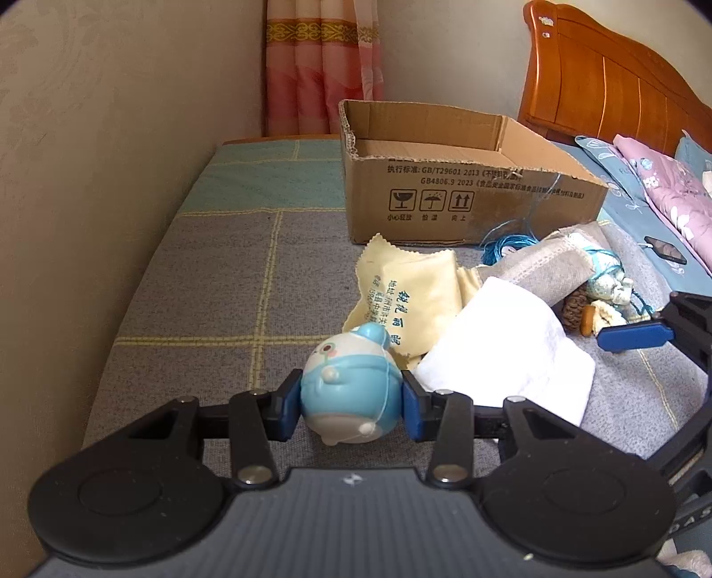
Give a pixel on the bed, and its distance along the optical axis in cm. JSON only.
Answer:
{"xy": [201, 285], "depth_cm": 23.3}

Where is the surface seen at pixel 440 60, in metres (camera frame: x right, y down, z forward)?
(0.333, -0.898, 0.979)

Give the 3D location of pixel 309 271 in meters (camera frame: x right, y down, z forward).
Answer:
(-0.032, -0.021, 0.247)

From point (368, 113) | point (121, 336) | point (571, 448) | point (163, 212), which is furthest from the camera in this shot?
point (368, 113)

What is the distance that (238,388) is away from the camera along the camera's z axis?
176 mm

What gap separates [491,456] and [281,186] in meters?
0.317

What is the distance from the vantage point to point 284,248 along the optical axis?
0.867ft

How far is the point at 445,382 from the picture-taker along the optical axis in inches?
6.77

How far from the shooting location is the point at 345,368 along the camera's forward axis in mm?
121

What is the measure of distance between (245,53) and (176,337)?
62.5 centimetres

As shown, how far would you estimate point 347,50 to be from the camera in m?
0.663

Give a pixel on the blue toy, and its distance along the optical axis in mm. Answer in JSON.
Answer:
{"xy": [349, 391], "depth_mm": 116}

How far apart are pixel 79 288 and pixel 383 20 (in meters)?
1.245

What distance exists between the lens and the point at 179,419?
82 millimetres

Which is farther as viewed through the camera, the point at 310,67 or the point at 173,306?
the point at 310,67

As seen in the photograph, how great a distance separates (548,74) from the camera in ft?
2.771

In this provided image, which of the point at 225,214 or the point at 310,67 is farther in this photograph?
the point at 310,67

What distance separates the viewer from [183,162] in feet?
1.096

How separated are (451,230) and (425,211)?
0.032 meters
